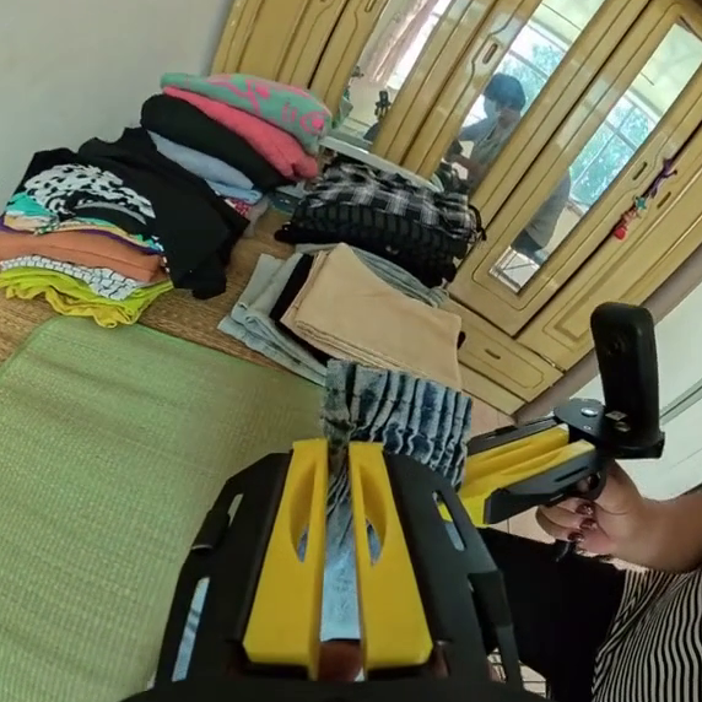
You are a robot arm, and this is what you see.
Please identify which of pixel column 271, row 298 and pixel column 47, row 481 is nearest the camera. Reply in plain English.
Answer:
Pixel column 47, row 481 is closer to the camera.
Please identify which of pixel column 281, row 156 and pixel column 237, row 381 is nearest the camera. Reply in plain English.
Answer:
Pixel column 237, row 381 is closer to the camera.
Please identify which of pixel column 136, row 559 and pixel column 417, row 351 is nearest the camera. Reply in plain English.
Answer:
Pixel column 136, row 559 is closer to the camera.
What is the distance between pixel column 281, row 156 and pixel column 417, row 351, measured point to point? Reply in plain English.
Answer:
Roughly 0.57 m.
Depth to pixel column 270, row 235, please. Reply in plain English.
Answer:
I'd say 0.87 m.
